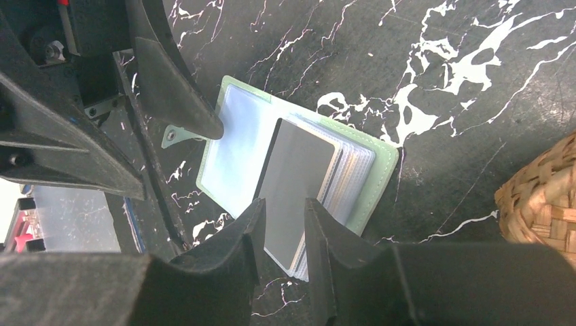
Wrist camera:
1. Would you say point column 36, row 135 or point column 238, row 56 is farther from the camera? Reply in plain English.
It would be point column 238, row 56.
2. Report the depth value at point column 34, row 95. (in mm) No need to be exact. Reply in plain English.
Estimated at 132mm.
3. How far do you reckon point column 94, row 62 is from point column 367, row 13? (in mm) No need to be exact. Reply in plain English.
About 184mm.
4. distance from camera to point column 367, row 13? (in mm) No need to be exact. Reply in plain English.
That's 174mm.
